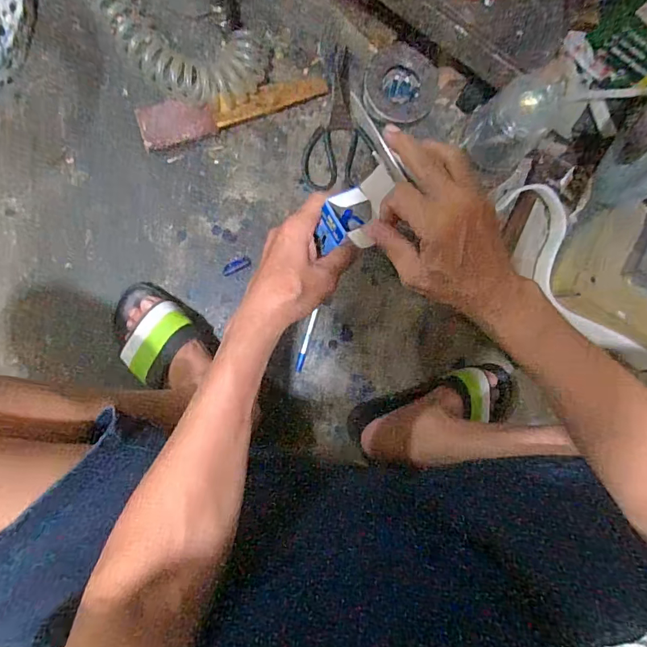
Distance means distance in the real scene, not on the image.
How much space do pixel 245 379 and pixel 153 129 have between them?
1.466 feet

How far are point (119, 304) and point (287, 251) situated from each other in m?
0.347

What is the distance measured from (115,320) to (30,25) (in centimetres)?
41.9

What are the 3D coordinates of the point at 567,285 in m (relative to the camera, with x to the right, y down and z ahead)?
(0.347, -0.055, 0.626)

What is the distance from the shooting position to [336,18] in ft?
2.119

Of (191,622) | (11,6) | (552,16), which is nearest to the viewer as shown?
(191,622)

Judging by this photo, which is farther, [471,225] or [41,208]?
[41,208]

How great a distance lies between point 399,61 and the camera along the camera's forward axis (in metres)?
0.645

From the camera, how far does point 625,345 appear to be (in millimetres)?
667

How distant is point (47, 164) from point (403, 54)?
1.737ft

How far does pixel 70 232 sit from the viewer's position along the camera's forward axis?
61.1 cm

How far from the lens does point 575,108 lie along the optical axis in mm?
674

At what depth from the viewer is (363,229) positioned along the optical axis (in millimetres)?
361

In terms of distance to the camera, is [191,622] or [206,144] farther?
[206,144]

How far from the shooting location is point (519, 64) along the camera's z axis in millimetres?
506

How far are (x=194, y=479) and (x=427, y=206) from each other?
0.827 feet

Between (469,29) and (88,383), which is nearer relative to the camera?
(469,29)

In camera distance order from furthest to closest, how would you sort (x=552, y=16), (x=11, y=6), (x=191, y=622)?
1. (x=11, y=6)
2. (x=552, y=16)
3. (x=191, y=622)

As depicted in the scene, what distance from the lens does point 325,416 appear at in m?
0.644

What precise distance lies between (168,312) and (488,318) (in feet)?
1.311

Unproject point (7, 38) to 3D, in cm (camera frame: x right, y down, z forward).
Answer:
(-41.3, -37.3, 57.5)

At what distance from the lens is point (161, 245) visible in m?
0.622

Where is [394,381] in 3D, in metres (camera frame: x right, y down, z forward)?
(0.107, 0.087, 0.661)
